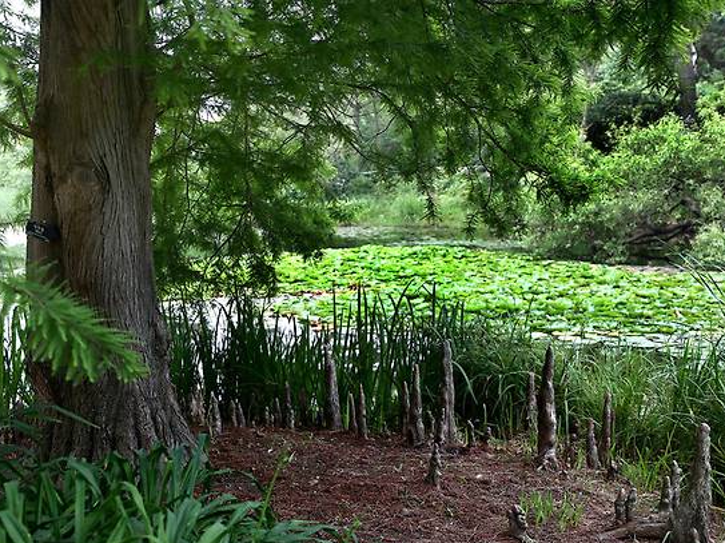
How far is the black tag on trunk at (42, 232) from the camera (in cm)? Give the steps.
Edge pixels: (25, 225), (59, 236)
True span ≈ 9.6 cm
Span in the image = √((59 − 25)² + (236 − 225)²) = 36 px
Focal length ≈ 820 px
Depth = focal length × true span / span in the image = 820 × 9.6 / 36 = 218.7 cm
